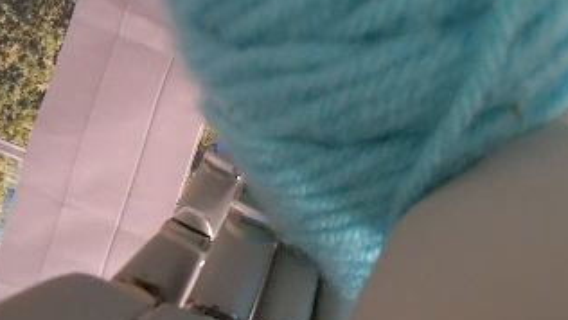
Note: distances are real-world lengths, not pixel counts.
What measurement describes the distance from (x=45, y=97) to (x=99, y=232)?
13.5 centimetres

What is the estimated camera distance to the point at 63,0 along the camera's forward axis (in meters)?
0.46

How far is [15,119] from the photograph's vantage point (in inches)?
17.62

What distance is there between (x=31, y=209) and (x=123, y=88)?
14.9 centimetres

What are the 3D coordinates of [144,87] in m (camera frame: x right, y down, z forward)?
(-0.142, -0.065, 0.455)

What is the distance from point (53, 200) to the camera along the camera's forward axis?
44.2 cm

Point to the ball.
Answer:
[410, 62]

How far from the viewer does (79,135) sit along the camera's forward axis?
448 millimetres

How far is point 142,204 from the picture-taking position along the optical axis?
443 mm

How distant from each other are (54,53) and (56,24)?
2.7 centimetres

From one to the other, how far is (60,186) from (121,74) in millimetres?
124

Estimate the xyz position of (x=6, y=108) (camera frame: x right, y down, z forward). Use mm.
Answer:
(-275, -42, 450)

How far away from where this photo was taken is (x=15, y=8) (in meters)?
0.46

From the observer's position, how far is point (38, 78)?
45.4 cm

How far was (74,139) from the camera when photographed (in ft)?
1.47
